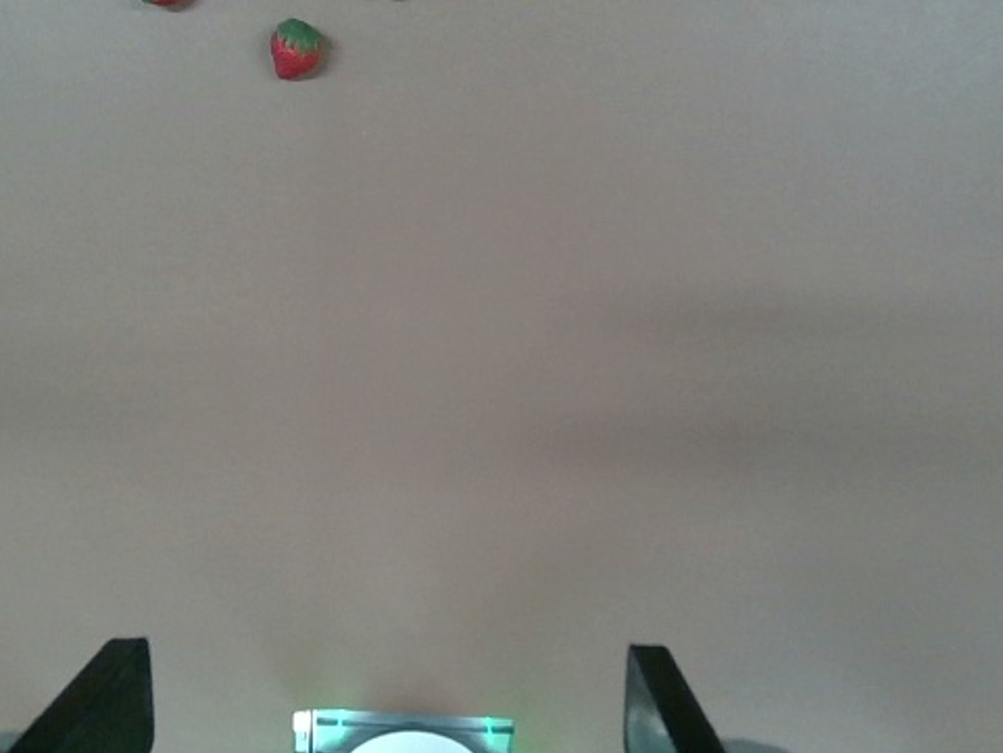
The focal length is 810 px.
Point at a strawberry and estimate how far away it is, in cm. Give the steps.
Position in the image: (299, 44)
Opposite edges: (297, 19), (297, 76)
Apparent size = 76 - 19 = 57 px
True size: about 3.5 cm
Distance = focal length * true size / apparent size = 810 * 3.5 / 57 = 49.7 cm
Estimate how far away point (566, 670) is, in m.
0.71
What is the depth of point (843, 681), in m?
0.71
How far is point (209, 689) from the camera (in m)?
0.71
